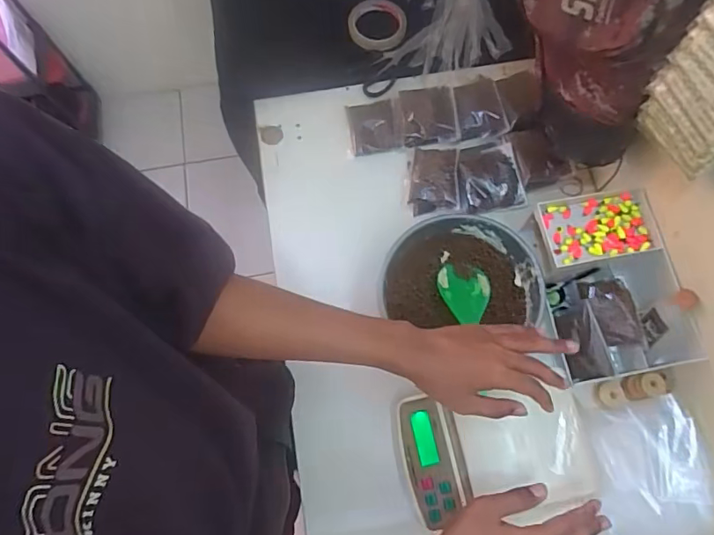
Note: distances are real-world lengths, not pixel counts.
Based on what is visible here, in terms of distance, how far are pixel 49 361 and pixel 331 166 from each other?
1.892 feet

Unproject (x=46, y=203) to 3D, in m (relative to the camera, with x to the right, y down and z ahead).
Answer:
(-0.152, -0.032, 0.256)

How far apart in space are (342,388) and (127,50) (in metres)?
1.213

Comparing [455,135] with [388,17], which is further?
[388,17]

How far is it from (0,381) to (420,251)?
1.624 feet

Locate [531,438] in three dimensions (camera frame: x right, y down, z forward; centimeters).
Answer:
(21.0, 20.5, 59.4)

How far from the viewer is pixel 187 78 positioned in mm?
1458

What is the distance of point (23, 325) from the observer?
0.234 meters

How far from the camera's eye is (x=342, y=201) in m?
0.754

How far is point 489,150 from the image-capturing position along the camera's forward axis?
0.733 metres

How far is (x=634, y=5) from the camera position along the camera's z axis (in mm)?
419

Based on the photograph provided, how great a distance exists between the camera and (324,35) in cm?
93.2

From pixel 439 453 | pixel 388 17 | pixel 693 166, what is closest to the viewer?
pixel 693 166

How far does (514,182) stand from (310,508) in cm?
51.6

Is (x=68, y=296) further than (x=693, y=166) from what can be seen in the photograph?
No

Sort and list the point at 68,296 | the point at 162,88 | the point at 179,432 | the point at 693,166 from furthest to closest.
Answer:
the point at 162,88
the point at 693,166
the point at 179,432
the point at 68,296

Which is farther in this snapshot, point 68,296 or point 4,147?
point 68,296

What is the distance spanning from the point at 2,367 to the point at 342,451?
18.76 inches

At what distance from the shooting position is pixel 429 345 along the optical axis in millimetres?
469

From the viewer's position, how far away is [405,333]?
46.9cm

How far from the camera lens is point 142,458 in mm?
293

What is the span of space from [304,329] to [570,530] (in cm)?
29.3

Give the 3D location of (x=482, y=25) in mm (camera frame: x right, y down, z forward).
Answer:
(212, -408, 809)
